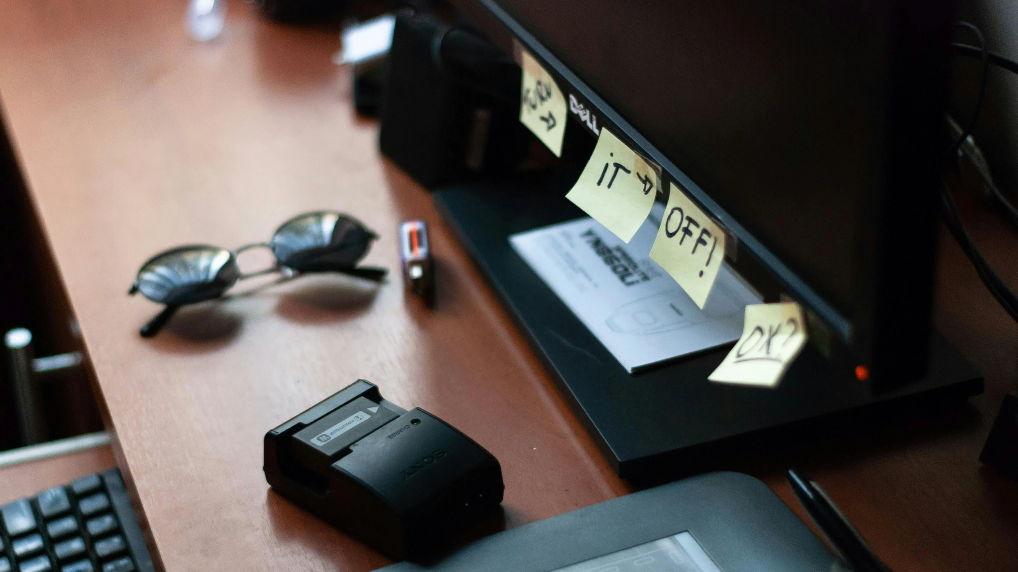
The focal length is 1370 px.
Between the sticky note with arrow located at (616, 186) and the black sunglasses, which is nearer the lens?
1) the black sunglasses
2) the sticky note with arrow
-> 2
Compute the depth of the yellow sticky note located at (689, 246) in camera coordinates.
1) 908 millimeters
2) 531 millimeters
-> 2
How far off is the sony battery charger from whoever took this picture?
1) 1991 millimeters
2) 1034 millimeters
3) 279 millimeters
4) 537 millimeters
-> 4
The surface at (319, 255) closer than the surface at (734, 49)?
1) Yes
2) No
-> 2
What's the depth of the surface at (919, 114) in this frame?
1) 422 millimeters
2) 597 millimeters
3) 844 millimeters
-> 1
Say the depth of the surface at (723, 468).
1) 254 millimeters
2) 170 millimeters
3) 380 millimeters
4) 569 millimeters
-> 4
